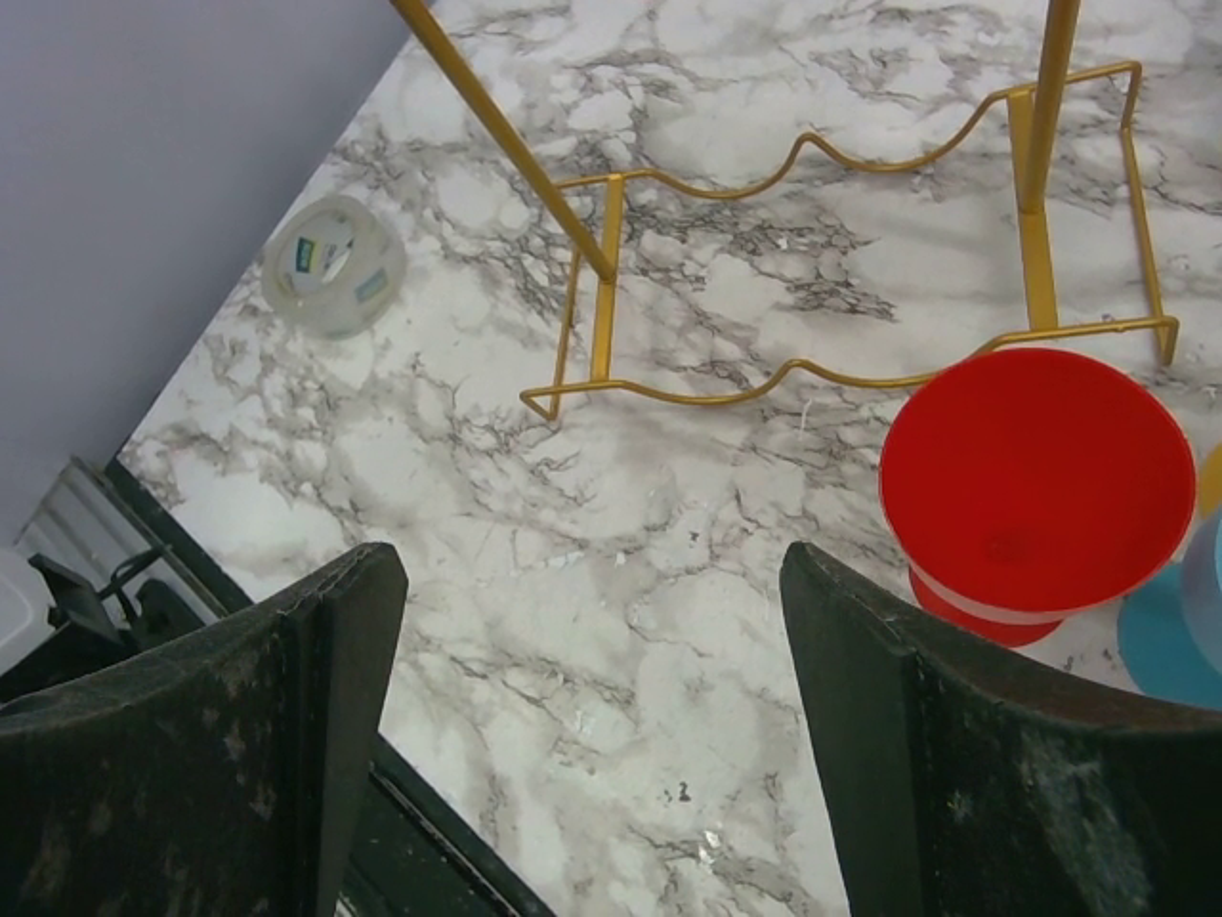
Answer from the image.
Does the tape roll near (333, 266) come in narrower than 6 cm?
No
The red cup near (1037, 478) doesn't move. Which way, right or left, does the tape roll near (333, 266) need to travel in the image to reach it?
right
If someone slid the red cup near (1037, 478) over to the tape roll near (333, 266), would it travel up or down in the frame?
up
